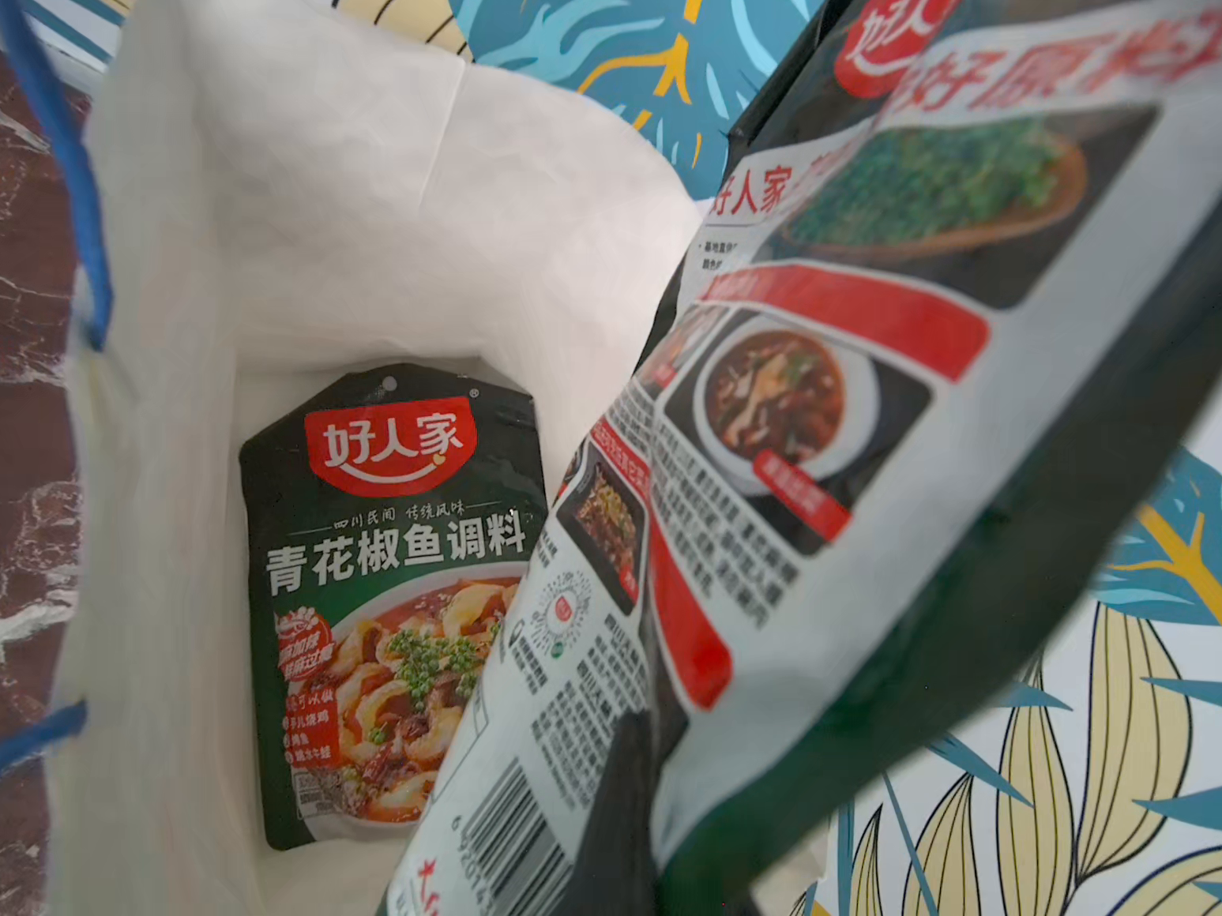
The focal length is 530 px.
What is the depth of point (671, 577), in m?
0.096
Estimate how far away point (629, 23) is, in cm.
30.6
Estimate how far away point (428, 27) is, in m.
0.321
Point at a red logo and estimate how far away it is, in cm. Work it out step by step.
Pixel: (389, 450)
Opposite edges: (310, 459), (476, 441)
Size in pixels = sqrt((476 - 310)^2 + (459 - 441)^2) = 167 px
Physical size ≈ 9.9 cm
Distance = focal length * physical size / size in pixels = 530 * 9.9 / 167 = 31.4 cm
